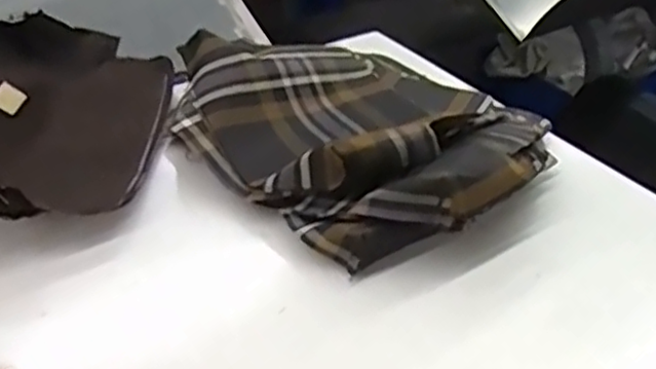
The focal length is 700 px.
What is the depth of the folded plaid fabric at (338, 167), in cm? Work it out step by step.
Edge pixels: (178, 48), (530, 182)
True size ≈ 28.9 cm
Size in pixels = sqrt((530 - 178)^2 + (182 - 48)^2) = 377 px
Depth = focal length * true size / size in pixels = 700 * 28.9 / 377 = 53.7 cm
